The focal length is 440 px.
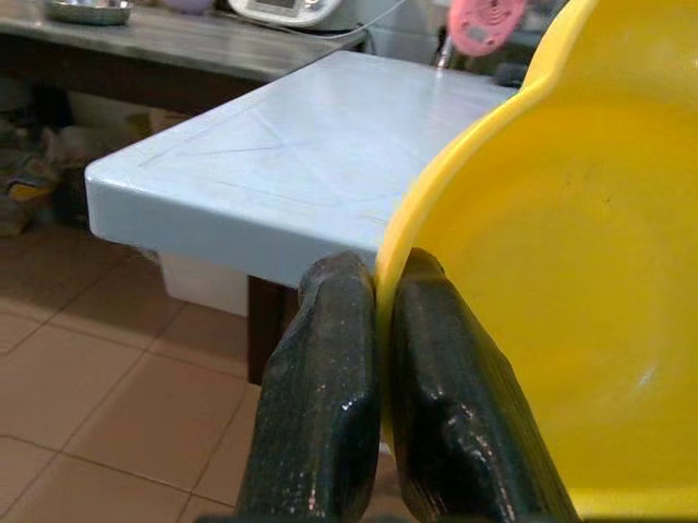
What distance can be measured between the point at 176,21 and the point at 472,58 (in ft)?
1.99

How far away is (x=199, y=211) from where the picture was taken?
0.26 meters

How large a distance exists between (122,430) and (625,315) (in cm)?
101.1

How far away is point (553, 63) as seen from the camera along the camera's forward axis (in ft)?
0.27

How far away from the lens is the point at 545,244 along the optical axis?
13.0 cm

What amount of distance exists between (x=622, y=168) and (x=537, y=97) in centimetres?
6.6

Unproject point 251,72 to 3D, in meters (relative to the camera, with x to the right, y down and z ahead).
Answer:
(-0.143, -0.261, 0.638)

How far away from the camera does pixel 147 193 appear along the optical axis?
0.861 feet

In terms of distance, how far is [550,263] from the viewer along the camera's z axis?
0.433ft

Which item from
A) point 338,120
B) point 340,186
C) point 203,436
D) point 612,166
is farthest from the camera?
point 203,436

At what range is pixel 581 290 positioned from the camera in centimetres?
13.7

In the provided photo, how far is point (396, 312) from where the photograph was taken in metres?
0.07

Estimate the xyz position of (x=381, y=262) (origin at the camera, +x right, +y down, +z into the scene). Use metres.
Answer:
(0.006, 0.002, 0.082)

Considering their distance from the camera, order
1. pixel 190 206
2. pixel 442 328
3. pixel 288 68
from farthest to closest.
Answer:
pixel 288 68, pixel 190 206, pixel 442 328

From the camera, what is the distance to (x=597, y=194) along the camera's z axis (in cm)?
13.0

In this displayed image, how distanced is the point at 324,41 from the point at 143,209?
791 millimetres

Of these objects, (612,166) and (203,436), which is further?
(203,436)

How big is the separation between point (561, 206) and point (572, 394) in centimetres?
6.0

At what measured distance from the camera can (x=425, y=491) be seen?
0.06 metres

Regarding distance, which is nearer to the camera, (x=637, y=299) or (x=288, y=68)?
(x=637, y=299)

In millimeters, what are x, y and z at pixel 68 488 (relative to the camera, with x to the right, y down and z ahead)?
(-523, 438, 812)

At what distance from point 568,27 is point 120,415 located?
3.531ft

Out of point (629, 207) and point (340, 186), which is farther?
point (340, 186)
